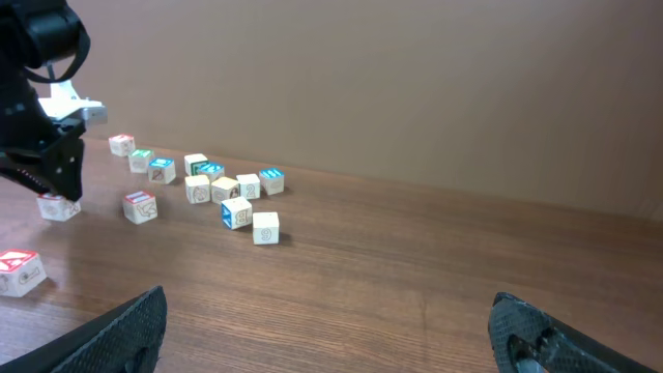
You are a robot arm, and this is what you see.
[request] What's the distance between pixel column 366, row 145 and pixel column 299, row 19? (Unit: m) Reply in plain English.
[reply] Straight-line distance, pixel column 366, row 145 to pixel column 299, row 19: 0.238 m.
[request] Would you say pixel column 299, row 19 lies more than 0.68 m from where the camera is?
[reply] Nope.
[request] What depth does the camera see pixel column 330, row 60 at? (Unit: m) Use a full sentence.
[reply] From the lens, pixel column 330, row 60 is about 0.559 m away.
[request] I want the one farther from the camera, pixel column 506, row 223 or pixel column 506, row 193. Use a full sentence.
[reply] In this photo, of pixel column 506, row 223 and pixel column 506, row 193, the more distant one is pixel column 506, row 193.
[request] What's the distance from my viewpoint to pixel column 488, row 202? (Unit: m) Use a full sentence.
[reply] Pixel column 488, row 202 sits 0.591 m from the camera.
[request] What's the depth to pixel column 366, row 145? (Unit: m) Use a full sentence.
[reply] By my estimate, pixel column 366, row 145 is 0.614 m from the camera.
